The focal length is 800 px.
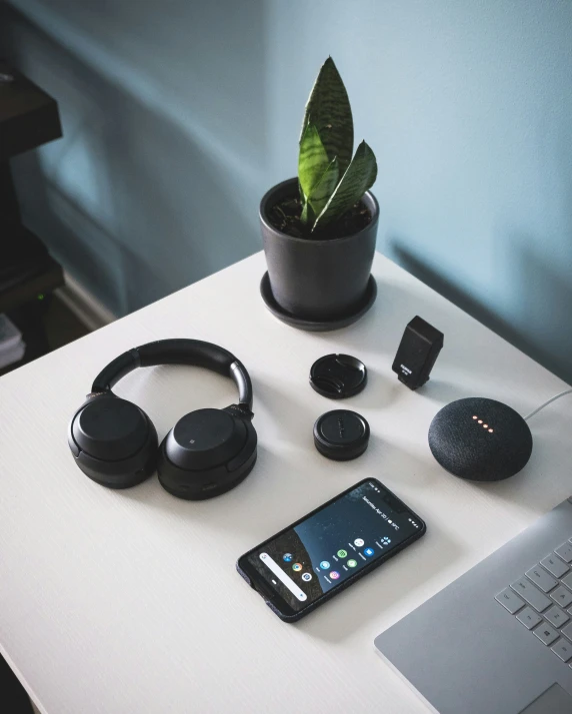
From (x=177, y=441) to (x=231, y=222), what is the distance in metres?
0.65

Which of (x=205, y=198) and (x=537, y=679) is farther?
(x=205, y=198)

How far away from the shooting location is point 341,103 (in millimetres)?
814

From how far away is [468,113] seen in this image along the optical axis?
2.72 feet

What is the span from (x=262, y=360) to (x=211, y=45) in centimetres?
52

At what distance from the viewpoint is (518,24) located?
0.74 meters

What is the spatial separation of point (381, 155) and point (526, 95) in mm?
226

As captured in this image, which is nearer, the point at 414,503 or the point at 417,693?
the point at 417,693

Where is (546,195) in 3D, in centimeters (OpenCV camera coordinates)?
(26, -16, 80)

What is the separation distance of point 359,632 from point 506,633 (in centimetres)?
11

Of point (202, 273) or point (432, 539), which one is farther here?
point (202, 273)

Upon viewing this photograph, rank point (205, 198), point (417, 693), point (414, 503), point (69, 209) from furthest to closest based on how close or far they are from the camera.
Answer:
point (69, 209) > point (205, 198) > point (414, 503) > point (417, 693)

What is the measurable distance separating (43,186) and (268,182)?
2.81ft

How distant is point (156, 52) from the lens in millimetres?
1229

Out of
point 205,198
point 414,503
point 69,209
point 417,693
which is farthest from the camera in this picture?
point 69,209

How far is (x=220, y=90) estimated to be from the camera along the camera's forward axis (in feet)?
3.78

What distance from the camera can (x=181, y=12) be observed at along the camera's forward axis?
44.6 inches

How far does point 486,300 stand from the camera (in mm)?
926

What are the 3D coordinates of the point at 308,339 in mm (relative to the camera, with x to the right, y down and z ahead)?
(24, -20, 875)

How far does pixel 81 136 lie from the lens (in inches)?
61.6

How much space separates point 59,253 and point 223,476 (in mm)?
1362

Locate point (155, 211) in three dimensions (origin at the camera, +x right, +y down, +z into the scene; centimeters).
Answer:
(-24, -26, 146)

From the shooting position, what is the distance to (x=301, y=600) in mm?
642
